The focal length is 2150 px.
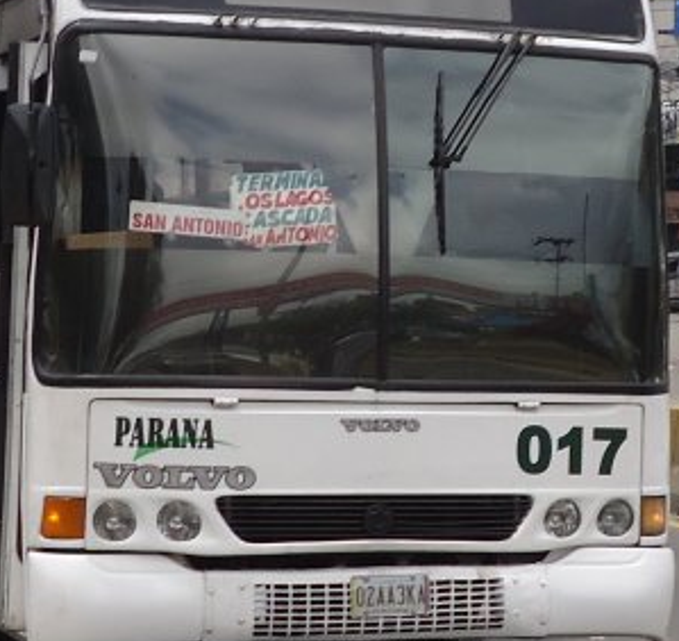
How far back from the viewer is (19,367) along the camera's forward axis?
8144 millimetres

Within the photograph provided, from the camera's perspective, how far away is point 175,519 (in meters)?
7.94

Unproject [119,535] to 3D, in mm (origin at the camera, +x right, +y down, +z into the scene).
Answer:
(-807, 785, 7919)

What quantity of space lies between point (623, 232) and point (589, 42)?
2.59 feet

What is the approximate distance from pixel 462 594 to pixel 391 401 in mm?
778

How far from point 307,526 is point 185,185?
1.35 meters

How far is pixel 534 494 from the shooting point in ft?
27.5

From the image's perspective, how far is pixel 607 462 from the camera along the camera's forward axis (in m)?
8.51

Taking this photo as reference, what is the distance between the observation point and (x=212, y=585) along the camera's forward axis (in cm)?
794

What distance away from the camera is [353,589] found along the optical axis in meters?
8.07

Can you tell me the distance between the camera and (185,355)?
26.1 feet

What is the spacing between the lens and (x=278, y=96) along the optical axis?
8156 mm

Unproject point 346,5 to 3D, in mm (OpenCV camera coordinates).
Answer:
(28, -1229, 8371)

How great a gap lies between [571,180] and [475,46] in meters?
0.65

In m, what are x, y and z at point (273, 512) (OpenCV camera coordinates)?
(-0.25, 0.71, 8.03)

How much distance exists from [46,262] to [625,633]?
2669 millimetres

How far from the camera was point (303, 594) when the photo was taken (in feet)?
26.3

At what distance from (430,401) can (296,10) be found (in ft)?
5.22
